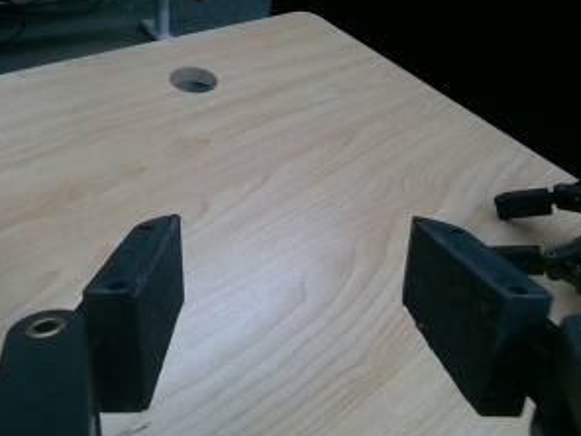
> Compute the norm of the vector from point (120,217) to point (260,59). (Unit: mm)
274mm
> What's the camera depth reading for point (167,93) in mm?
409mm
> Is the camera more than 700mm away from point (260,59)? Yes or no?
no
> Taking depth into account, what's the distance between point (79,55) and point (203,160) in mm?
1425mm
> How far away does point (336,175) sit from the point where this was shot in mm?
380mm
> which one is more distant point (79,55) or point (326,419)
point (79,55)
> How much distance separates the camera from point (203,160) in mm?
357mm
